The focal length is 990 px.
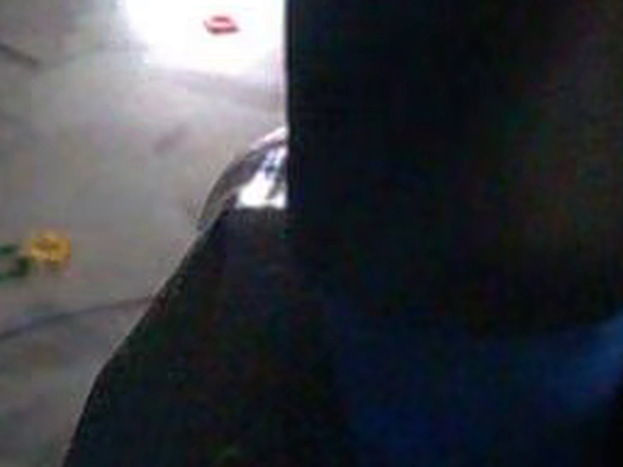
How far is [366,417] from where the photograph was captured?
6.7 centimetres

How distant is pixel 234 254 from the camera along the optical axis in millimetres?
70

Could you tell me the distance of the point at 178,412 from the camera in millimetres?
60

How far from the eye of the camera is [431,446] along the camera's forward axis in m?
0.068

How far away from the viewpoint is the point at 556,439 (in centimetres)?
6.8

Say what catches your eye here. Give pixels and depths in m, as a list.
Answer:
- blue shaft (480, 439): 0.068 m

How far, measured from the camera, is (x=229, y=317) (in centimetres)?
6.5
